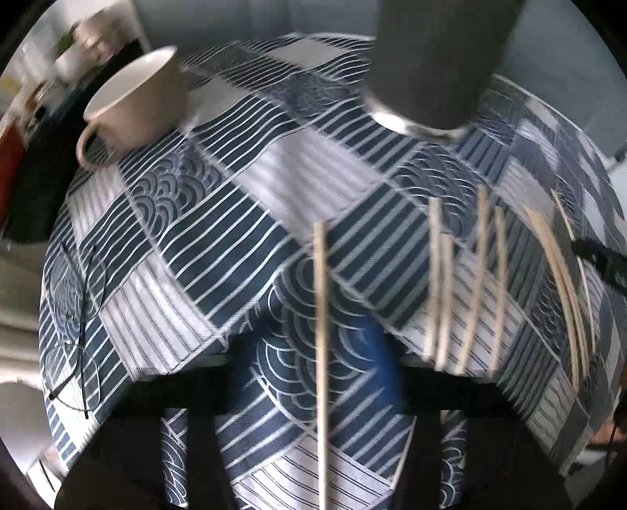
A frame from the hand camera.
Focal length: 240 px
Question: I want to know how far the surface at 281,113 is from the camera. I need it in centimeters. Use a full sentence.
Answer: The camera sees the surface at 281,113 at a depth of 17.9cm.

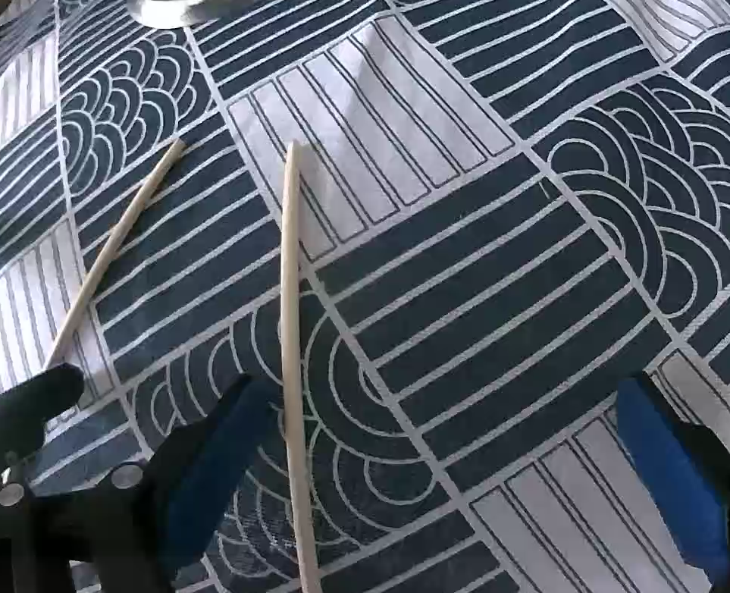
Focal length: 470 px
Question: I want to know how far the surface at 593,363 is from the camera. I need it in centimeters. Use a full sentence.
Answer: The camera sees the surface at 593,363 at a depth of 11.3cm.

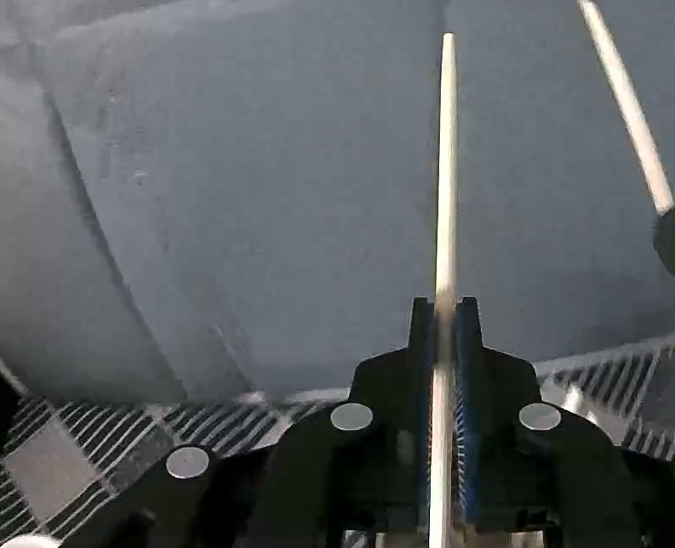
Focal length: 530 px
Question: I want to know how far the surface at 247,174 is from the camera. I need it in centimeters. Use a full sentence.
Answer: The camera sees the surface at 247,174 at a depth of 25.9cm.

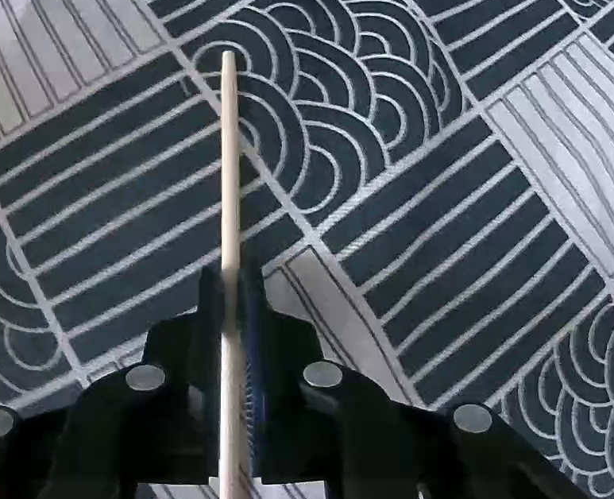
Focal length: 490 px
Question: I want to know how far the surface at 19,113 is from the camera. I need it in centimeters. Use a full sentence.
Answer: The camera sees the surface at 19,113 at a depth of 13.2cm.

